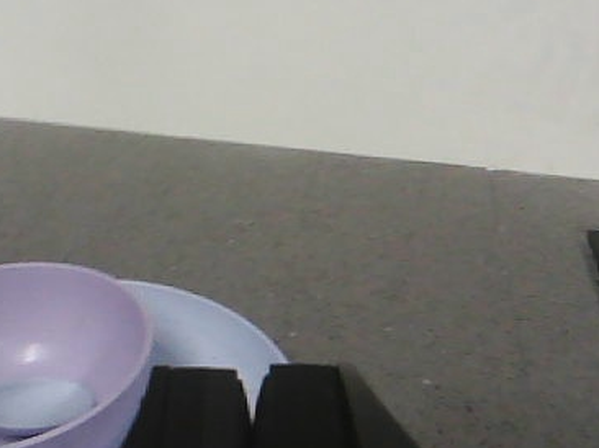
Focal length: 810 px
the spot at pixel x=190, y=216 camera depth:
58.2 centimeters
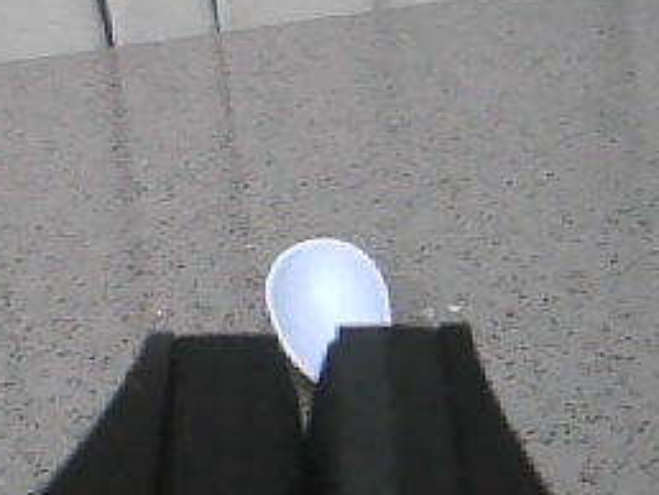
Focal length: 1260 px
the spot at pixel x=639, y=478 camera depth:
32.1 centimeters
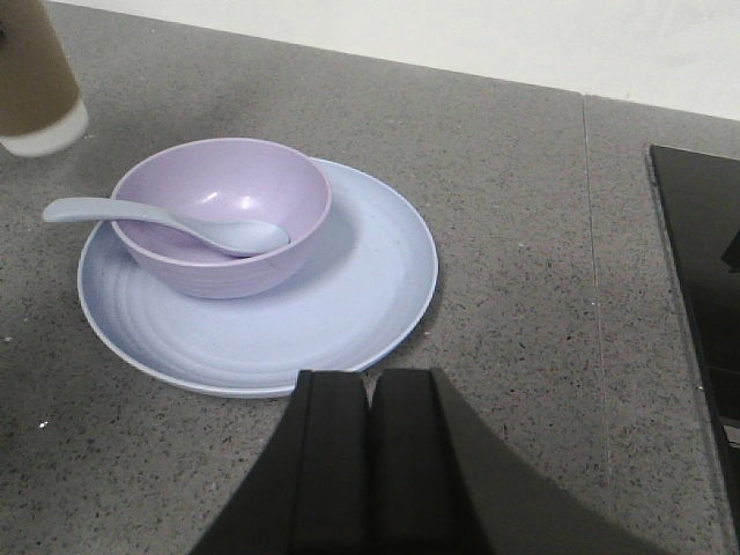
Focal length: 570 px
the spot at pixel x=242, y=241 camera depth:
38.6 centimeters
